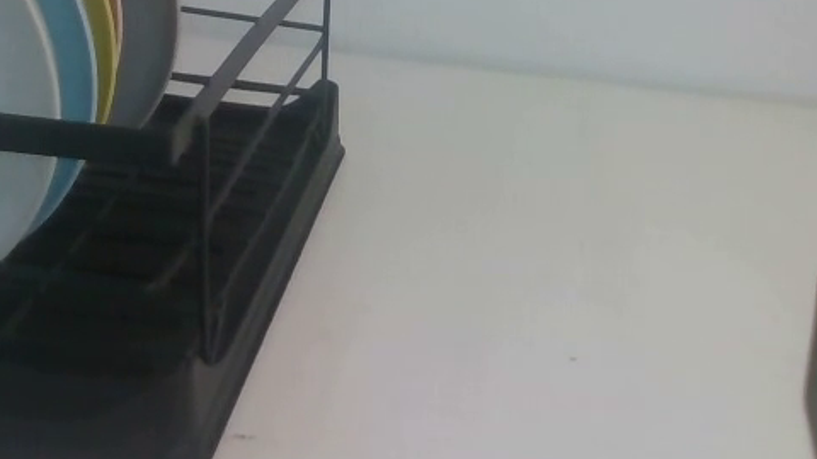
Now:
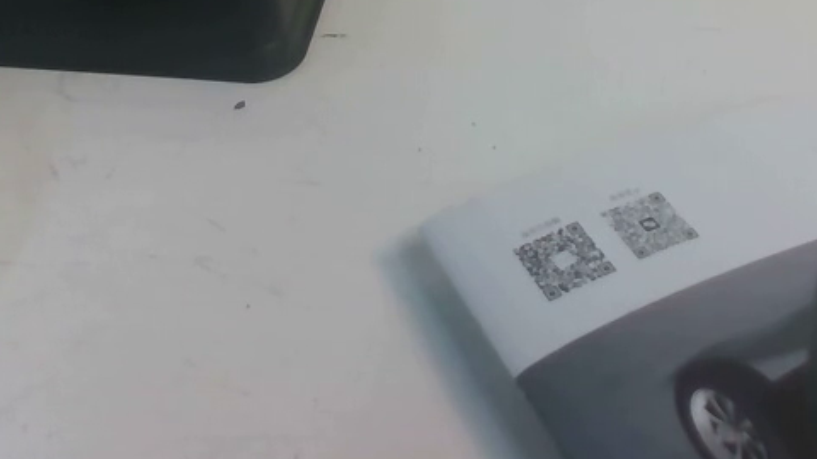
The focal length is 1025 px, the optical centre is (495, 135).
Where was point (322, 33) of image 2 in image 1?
[231, 433]
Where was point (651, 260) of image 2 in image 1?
out of view
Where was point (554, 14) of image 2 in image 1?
[458, 422]
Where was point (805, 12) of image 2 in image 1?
[692, 434]
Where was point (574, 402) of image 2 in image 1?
out of view
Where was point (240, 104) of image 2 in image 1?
out of view
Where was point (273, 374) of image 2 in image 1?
out of view
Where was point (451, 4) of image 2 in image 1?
[361, 406]
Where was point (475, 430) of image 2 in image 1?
out of view
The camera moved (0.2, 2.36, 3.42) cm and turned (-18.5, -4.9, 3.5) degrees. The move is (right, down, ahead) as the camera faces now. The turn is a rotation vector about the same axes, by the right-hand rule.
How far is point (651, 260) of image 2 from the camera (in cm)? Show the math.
Same point in image 1: out of view, so can't triangulate
Estimated depth ≈ 26.8 cm
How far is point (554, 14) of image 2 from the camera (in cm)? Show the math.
Same point in image 1: (458, 422)
Lens distortion: small
With the camera's turn undone = (458, 422) rotated by (18.5, 4.9, -3.5) degrees = (553, 83)
Shift in y = 83 - 14 = 69 px
Pixels from centre = 83 - 135 = -52 px
Depth = (focal length * move down - pixels from centre * move ahead) / shift = (1025 * 2.36 - (-52) * 3.42) / 69 = (2419 - (-177.84)) / 69 = 2596.84 / 69 = 37.6 cm
